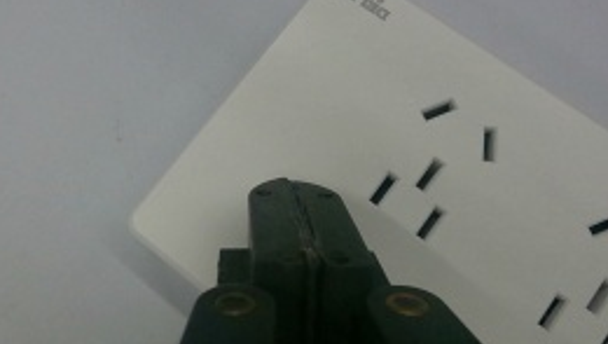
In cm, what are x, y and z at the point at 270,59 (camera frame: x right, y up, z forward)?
(-0.9, 2.7, 12.4)

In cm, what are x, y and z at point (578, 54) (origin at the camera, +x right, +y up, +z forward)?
(7.7, 3.3, 15.5)

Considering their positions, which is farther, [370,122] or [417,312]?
[370,122]

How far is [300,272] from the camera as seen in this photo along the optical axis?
0.249ft

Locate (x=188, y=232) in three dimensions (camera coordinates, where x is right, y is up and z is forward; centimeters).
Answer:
(-2.6, -1.4, 11.3)

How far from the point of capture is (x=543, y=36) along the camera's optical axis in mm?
156

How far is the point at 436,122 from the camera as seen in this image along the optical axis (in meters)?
0.121

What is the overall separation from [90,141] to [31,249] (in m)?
0.034

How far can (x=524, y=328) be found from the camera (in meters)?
0.112

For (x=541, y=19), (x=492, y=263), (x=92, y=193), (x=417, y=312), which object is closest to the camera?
(x=417, y=312)

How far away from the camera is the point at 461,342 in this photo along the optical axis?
6.4 cm

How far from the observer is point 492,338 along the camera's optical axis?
4.36 inches

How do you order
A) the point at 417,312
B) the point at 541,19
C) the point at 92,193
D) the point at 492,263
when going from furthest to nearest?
the point at 541,19 > the point at 92,193 > the point at 492,263 > the point at 417,312

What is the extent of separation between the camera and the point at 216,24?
0.497 ft

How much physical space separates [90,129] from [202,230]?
0.178 feet

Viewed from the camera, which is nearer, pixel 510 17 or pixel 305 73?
pixel 305 73

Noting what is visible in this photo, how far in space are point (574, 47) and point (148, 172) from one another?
0.126 metres

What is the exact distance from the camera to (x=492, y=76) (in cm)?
12.5

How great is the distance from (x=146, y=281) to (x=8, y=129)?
61 mm

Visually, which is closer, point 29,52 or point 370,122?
point 370,122

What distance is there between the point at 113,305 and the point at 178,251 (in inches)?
1.36

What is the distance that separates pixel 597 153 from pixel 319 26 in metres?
0.069

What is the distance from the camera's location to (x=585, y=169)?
4.75 inches
